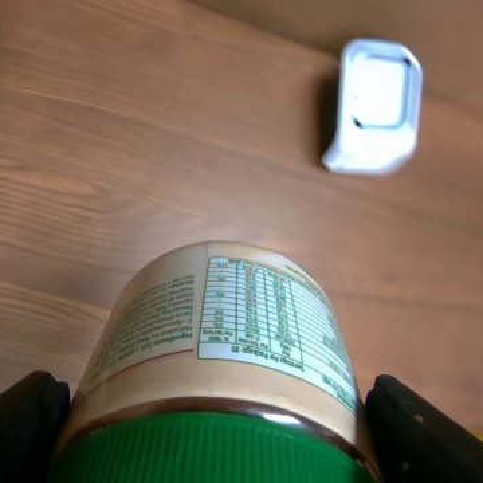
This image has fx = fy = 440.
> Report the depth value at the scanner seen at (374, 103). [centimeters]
approximately 47.5 cm
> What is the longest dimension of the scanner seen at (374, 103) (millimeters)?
approximately 147 mm
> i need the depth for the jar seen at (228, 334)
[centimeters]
approximately 7.9 cm
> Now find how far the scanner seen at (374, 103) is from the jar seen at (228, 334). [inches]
approximately 18.3 in
